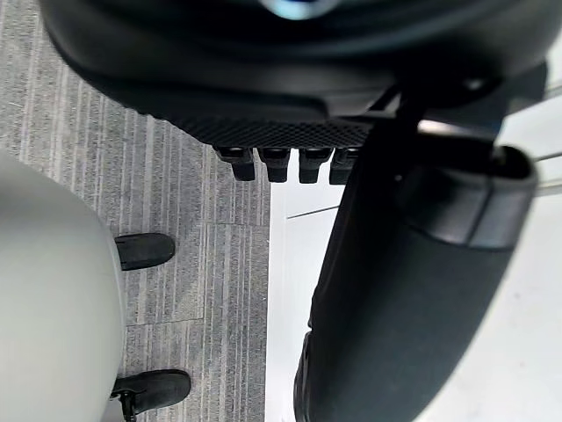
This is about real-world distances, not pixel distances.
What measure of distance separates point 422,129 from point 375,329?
0.034 m

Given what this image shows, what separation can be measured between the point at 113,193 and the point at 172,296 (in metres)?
0.236

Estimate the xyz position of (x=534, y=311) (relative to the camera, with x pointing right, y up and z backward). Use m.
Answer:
(0.169, -0.062, -0.181)

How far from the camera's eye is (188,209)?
0.569m

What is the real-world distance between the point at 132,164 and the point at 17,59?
0.884ft

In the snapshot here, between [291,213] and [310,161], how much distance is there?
412mm

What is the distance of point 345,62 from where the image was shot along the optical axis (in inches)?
1.62

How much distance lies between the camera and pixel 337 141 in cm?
7.7

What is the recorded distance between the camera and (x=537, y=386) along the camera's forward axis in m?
0.176

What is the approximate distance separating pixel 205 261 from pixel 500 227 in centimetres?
58.9

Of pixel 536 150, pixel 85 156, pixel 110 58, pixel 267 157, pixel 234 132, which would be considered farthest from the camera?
pixel 85 156

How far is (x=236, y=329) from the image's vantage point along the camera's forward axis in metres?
0.596

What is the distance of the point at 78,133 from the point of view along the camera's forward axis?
1.628ft

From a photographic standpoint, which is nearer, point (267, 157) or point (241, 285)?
point (267, 157)

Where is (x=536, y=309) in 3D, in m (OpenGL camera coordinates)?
(0.170, -0.060, -0.181)

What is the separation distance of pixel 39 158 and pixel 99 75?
0.611 metres

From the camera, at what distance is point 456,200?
0.120 feet

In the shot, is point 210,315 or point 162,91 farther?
point 210,315

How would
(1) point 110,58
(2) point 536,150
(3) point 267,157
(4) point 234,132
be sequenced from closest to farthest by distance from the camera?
(1) point 110,58 < (4) point 234,132 < (3) point 267,157 < (2) point 536,150

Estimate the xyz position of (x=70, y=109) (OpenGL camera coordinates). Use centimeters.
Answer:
(-42.5, 21.7, -49.3)

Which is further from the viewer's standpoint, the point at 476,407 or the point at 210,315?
the point at 210,315

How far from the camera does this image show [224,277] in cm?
59.2

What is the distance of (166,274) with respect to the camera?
543mm
